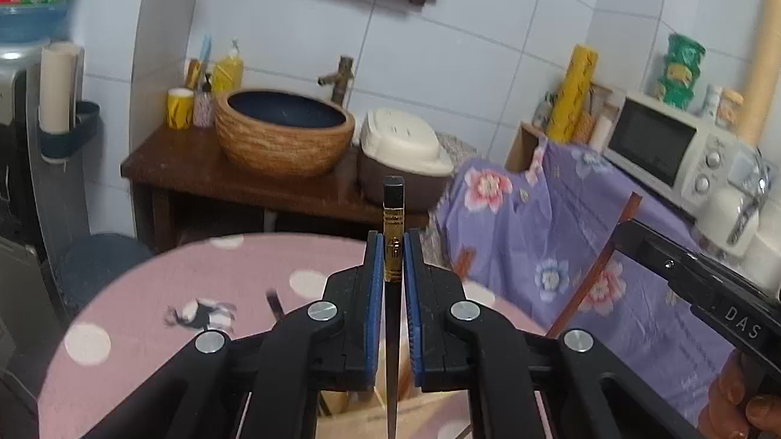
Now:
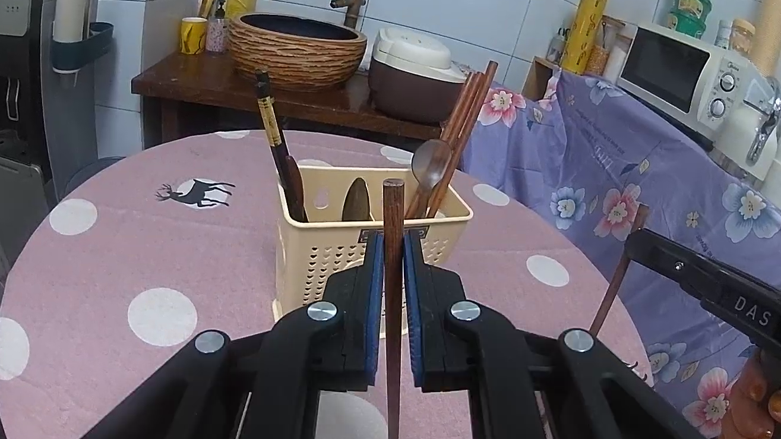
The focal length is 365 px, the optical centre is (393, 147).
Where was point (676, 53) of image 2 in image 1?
[663, 126]
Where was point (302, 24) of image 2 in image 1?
[289, 102]
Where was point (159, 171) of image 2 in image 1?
[162, 292]
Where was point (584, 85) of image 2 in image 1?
[570, 157]
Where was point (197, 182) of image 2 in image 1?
[200, 304]
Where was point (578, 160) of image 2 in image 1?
[562, 232]
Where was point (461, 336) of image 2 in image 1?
on the gripper
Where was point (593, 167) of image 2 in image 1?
[577, 240]
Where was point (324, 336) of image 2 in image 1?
on the gripper
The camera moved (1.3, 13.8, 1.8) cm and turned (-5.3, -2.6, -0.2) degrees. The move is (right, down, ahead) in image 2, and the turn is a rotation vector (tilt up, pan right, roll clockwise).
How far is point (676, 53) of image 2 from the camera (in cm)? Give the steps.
In image 1: (663, 126)
Lens distortion: too large to triangulate
Depth by eye: about 79.9 cm
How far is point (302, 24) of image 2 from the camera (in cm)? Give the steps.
In image 1: (289, 102)
Lens distortion: too large to triangulate
Depth by eye: about 108.8 cm
